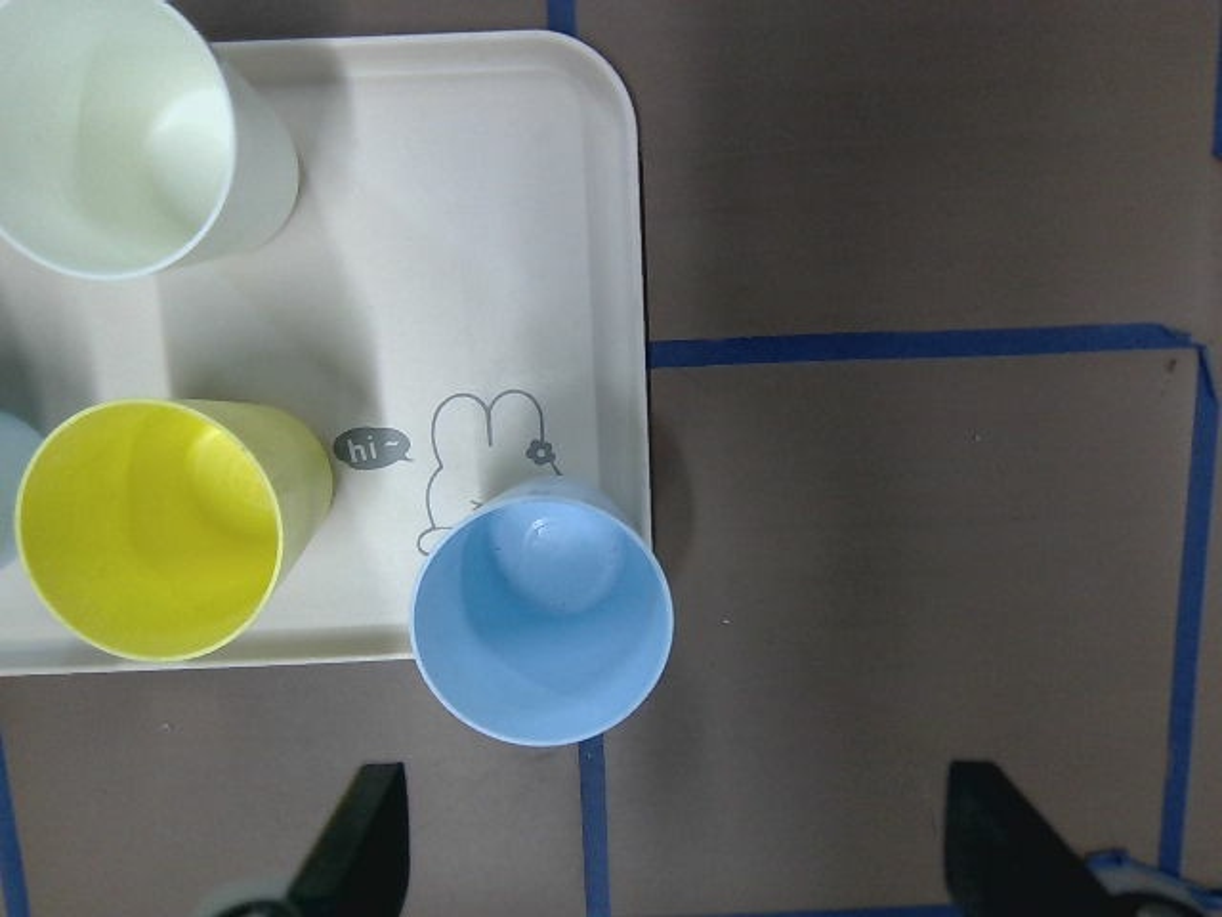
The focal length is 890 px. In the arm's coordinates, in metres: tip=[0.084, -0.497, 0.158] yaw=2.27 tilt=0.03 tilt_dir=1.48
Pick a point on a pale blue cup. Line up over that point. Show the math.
Pale blue cup: pixel (541, 602)
Spot straight below the gripper: (652, 607)
Error right in the image ≈ -0.039 m
Error up in the image ≈ -0.020 m
Image right, in the arm's axes = (cos(yaw), sin(yaw)) = (cos(2.27), sin(2.27)) = (-0.644, 0.765)
Image up, in the arm's axes = (-sin(yaw), cos(yaw)) = (-0.765, -0.644)
Move = error right × image right + error up × image up = -0.039 × (-0.644, 0.765) + (-0.020) × (-0.765, -0.644) = (0.040, -0.017) m
Target = tip + move = (0.084, -0.497) + (0.040, -0.017) = (0.124, -0.514) m
Length of the move = √(0.040² + (-0.017)²) = 0.043 m
Lined up before the move (within 0.02 m)? 0.043 ≥ 0.02, so no
